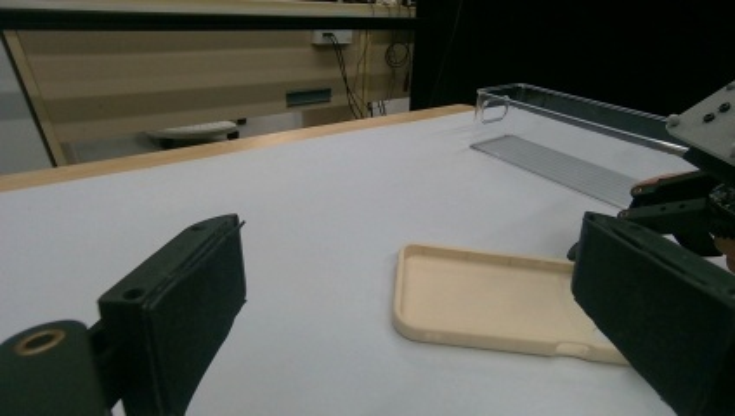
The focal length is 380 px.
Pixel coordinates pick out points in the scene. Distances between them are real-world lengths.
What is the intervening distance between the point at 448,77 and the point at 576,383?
1407 mm

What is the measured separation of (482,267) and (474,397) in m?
0.107

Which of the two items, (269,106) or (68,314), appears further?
(269,106)

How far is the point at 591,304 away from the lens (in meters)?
0.088

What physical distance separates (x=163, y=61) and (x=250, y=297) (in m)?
1.305

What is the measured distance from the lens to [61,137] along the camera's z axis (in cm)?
118.8

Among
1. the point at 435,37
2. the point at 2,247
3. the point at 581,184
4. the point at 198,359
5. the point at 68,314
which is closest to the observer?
the point at 198,359

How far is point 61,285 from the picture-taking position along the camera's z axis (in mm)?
234

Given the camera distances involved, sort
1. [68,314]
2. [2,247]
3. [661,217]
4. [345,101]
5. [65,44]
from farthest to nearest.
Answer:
[345,101] → [65,44] → [2,247] → [661,217] → [68,314]

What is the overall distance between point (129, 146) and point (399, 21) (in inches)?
56.97

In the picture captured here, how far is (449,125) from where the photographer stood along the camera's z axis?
568mm

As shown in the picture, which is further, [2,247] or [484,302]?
[2,247]

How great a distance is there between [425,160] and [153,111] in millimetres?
1218

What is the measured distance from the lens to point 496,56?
1.244 meters

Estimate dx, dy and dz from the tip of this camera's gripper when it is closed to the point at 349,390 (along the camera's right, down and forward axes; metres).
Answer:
(-0.019, 0.082, 0.070)

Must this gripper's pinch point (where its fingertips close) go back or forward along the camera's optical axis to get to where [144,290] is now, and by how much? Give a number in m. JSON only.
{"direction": "back", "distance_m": 0.052}

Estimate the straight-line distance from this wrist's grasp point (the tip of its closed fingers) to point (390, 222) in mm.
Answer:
207

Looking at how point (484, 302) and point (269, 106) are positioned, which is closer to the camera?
point (484, 302)

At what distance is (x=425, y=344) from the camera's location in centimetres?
21.1

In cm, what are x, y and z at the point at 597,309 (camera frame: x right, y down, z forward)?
(5.3, 2.3, 8.6)

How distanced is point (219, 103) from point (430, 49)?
0.842 metres

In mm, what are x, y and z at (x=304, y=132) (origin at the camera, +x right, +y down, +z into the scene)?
(-96, -112, 560)

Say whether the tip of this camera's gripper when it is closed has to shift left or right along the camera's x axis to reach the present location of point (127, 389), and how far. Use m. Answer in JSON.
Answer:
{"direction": "left", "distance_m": 0.050}

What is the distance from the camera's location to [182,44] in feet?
4.127

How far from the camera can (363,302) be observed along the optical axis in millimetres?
237

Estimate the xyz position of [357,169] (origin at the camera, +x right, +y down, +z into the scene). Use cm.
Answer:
(-1.2, -4.3, 41.3)

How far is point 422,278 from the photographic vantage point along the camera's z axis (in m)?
0.260
